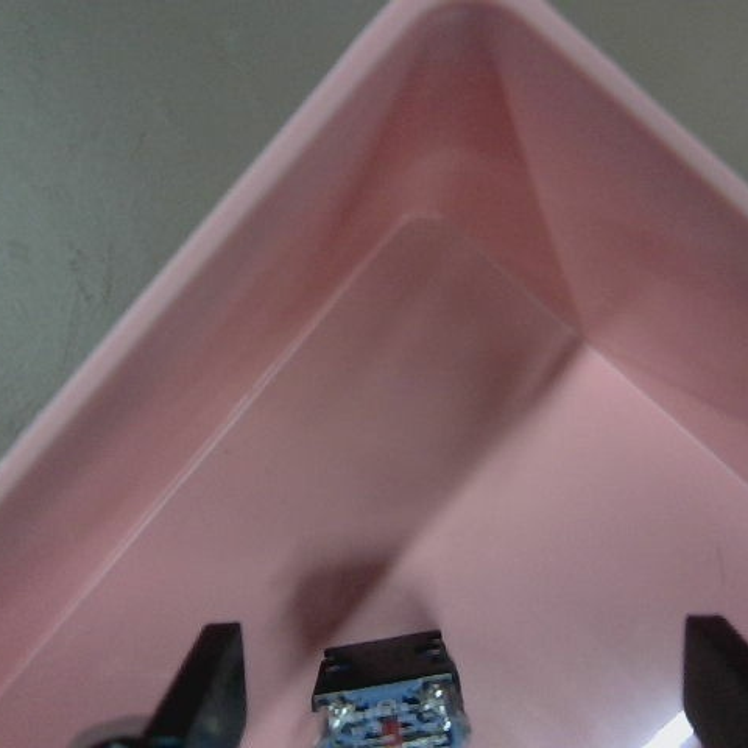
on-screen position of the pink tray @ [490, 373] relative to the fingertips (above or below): Above.
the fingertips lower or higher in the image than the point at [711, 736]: Higher.
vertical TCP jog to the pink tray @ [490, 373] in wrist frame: 5.5 cm up.
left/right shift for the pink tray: 1.1 cm to the right.
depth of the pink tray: 19.5 cm.
